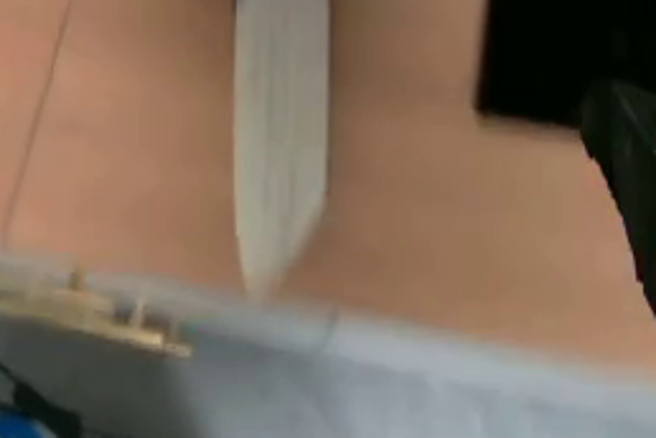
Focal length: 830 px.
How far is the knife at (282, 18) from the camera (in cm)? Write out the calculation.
Physical size ≈ 4.3 cm
Endpoints: (238, 16), (330, 22)
Size in pixels = √((330 - 238)² + (22 - 16)²) = 92 px
Depth = focal length · physical size / size in pixels = 830 · 4.3 / 92 = 38.8 cm
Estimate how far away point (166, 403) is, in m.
1.092
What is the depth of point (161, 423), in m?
1.086
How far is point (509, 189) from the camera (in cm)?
36.8
